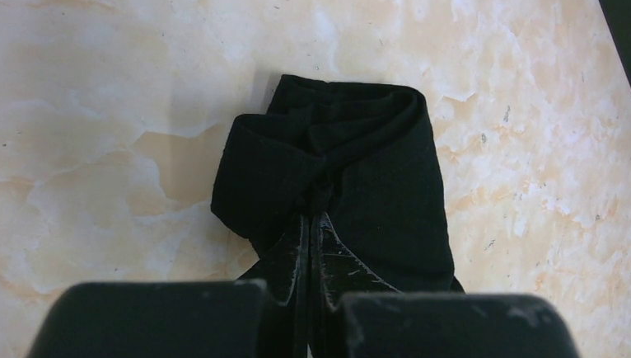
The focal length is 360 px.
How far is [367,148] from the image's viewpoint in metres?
0.17

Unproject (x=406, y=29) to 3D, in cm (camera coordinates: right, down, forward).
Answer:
(4.5, -7.4, 17.4)

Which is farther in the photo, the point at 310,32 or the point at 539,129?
the point at 539,129

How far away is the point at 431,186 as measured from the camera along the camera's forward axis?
0.19 metres

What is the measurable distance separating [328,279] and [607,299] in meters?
0.37

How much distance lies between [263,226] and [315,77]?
0.221 ft

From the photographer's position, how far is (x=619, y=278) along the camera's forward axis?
0.33m

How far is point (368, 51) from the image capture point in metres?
0.17

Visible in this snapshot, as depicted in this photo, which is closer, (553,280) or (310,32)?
(310,32)

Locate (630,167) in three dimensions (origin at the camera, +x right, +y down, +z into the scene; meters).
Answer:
(0.278, -0.010, 0.314)

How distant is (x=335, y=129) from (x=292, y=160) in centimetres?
2.9

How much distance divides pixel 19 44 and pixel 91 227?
0.196 ft

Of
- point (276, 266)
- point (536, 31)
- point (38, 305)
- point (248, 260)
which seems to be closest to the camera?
point (276, 266)

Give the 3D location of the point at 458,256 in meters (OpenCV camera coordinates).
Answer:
(0.086, 0.047, 0.214)

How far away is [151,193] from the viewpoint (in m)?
0.13

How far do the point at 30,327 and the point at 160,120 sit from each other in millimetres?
80

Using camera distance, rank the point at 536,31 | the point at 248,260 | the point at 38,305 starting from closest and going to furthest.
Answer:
the point at 38,305 → the point at 248,260 → the point at 536,31

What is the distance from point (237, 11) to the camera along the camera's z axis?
13.4 centimetres

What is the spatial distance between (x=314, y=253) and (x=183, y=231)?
0.195 ft

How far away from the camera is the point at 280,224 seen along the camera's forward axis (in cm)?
14.7

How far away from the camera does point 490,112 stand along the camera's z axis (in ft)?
0.70

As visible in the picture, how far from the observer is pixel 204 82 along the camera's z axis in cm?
13.1

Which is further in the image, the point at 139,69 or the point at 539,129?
the point at 539,129
